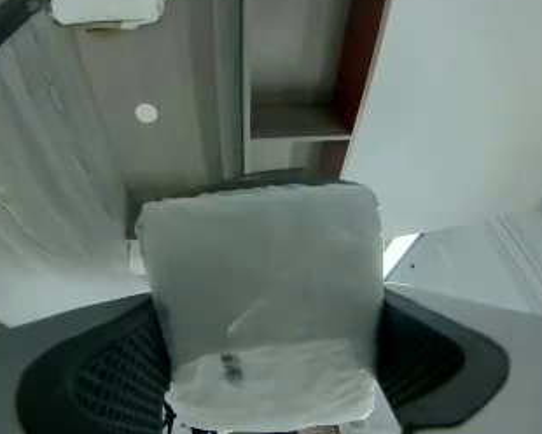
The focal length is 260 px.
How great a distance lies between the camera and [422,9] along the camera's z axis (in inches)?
15.67

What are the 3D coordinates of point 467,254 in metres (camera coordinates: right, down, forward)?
(1.645, 0.374, 1.971)

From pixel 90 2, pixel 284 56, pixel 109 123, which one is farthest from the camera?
pixel 109 123

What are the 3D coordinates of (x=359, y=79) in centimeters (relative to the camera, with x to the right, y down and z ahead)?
(16.4, -24.5, 42.4)

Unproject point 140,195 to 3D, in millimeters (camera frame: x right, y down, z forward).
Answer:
(-380, -55, 721)

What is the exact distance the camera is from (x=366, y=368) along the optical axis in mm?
77

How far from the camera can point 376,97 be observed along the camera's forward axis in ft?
1.846

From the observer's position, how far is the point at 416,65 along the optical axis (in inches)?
19.82

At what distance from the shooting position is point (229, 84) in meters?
0.494

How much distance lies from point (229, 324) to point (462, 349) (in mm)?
55

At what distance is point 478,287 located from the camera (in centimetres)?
189.1

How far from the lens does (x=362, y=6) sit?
35.4 cm

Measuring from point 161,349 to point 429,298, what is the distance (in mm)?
81

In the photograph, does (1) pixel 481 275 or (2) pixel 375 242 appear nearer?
(2) pixel 375 242

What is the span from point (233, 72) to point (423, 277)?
2.857 meters

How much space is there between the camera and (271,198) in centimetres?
6.8

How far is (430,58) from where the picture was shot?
490mm

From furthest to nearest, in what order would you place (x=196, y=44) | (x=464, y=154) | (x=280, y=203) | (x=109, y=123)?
(x=464, y=154) → (x=109, y=123) → (x=196, y=44) → (x=280, y=203)

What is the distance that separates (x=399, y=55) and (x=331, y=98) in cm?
18.6

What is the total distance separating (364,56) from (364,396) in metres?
0.476

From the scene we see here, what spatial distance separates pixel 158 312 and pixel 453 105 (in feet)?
2.720

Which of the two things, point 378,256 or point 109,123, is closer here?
point 378,256

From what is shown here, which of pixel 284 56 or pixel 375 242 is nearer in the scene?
pixel 375 242
